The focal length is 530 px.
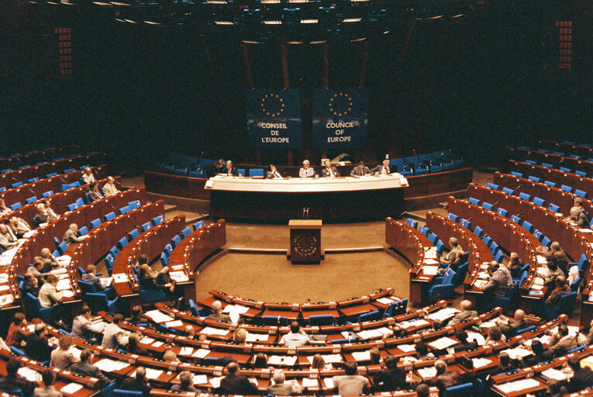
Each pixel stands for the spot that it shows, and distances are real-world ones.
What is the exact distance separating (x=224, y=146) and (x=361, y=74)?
18.9ft

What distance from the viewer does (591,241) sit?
37.4ft

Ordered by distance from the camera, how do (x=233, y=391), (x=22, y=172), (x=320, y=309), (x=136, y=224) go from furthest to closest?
(x=22, y=172), (x=136, y=224), (x=320, y=309), (x=233, y=391)

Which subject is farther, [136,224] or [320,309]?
[136,224]

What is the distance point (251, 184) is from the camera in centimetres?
1608

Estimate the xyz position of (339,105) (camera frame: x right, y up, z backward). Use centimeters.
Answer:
(148, 323, -1839)

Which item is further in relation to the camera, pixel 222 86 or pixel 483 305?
pixel 222 86

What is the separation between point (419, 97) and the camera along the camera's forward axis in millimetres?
19422

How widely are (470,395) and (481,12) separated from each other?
49.8 feet

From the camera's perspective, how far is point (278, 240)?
15.1 metres

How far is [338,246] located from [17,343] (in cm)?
844

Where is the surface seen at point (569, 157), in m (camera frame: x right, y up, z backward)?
(9.19, 1.37, -17.89)

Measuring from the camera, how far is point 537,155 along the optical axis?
63.4 feet

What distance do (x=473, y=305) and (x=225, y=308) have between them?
4519 millimetres

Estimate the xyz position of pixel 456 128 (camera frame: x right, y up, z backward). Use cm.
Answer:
(673, 296, -2238)

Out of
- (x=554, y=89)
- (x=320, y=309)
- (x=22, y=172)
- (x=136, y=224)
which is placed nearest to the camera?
(x=320, y=309)

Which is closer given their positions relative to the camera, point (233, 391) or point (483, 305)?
point (233, 391)

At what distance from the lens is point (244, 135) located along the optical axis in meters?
19.6

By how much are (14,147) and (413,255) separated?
1653 centimetres

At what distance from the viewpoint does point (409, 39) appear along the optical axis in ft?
57.5

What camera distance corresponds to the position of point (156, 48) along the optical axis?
19.1 metres

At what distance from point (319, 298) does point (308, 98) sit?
931cm

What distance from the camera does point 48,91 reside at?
21578 millimetres
